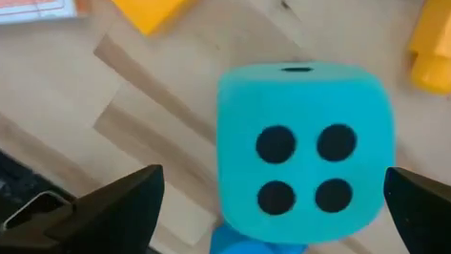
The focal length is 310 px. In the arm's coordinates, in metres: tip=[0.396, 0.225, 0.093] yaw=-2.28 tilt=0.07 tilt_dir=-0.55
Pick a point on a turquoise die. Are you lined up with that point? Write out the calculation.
Turquoise die: pixel (307, 137)
Going straight down, the gripper lands at: (273, 155)
Gap right in the picture ≈ 0.014 m
Gap up in the picture ≈ 0.008 m
Picture right, in the arm's axes = (cos(yaw), sin(yaw)) = (cos(-2.28), sin(-2.28)) = (-0.651, -0.759)
Picture up, in the arm's axes = (-sin(yaw), cos(yaw)) = (0.759, -0.651)
Move = gap right × picture right + gap up × picture up = 0.014 × (-0.651, -0.759) + 0.008 × (0.759, -0.651) = (-0.003, -0.016) m
Goal = tip + move = (0.396, 0.225) + (-0.003, -0.016) = (0.393, 0.209) m
Distance to move = √((-0.003)² + (-0.016)²) = 0.016 m
Lined up (within 0.02 m)? 0.016 < 0.02, so yes
